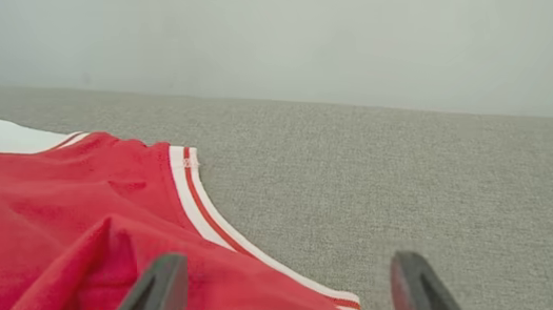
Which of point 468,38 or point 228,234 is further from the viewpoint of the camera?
point 468,38

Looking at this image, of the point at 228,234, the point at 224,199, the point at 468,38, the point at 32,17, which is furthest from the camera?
the point at 32,17

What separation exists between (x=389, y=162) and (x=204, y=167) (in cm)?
11.5

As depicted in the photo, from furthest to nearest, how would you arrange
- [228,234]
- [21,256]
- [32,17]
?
[32,17] → [228,234] → [21,256]

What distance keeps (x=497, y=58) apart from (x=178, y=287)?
1.688ft

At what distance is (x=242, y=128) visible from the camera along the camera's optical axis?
0.37m

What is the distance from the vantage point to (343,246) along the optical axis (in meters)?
0.26

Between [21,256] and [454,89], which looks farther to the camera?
[454,89]

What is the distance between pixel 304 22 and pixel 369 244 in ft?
1.11

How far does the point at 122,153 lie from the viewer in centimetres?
31.4

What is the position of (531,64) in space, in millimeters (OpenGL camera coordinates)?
(262, 93, -530)

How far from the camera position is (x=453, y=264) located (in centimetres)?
24.4

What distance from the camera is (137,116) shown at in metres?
0.39

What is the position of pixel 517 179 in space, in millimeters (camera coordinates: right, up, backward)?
(148, -15, -310)

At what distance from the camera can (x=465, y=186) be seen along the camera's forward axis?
0.990 ft

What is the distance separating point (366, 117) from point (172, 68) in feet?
0.91

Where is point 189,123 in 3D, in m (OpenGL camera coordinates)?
(-0.061, 0.022, -0.373)

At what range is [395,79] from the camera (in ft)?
1.84

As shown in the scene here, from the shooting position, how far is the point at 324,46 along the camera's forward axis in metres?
0.55

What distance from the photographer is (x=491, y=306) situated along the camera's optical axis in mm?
223

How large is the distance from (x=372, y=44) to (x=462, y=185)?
277mm

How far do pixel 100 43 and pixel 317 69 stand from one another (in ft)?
0.78

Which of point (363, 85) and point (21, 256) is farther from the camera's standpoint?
point (363, 85)
